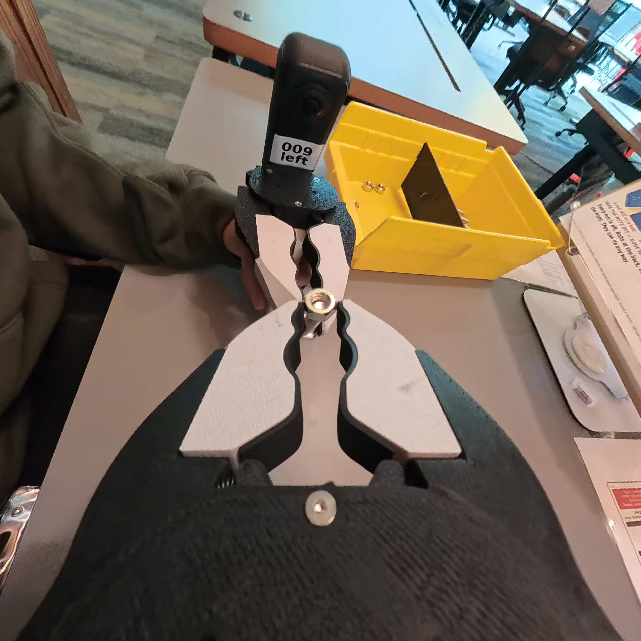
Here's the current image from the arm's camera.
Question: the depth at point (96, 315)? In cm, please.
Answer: Around 28.0 cm.

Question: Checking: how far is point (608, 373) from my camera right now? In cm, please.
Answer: Somewhere near 41.5 cm.

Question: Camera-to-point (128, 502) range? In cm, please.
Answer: Close to 5.4 cm.

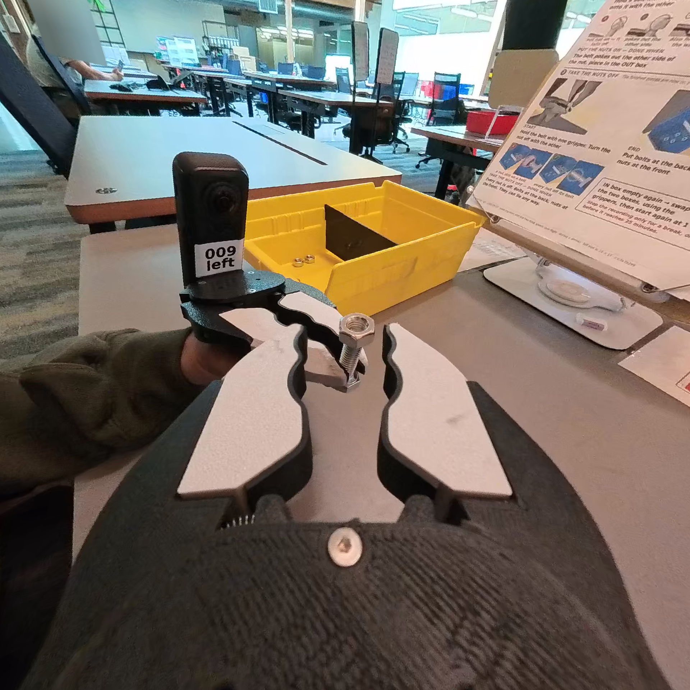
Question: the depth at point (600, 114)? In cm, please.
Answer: Around 33.8 cm.

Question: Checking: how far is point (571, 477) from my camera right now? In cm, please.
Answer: Somewhere near 24.9 cm.

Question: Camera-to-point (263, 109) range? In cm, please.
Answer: Close to 471.8 cm.

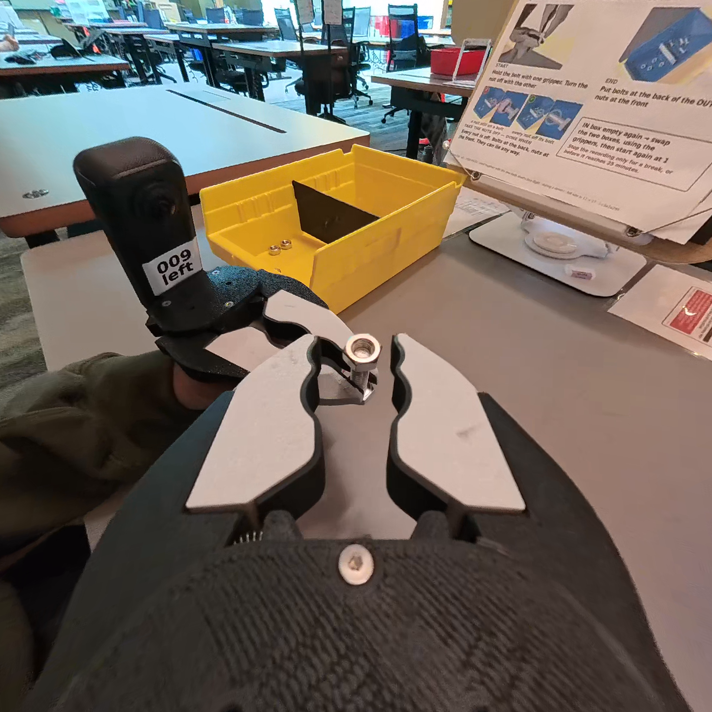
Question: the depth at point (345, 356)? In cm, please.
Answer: Around 14.1 cm.

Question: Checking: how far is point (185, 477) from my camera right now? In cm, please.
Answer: Somewhere near 6.8 cm.

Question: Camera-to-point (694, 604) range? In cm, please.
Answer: Close to 18.8 cm.

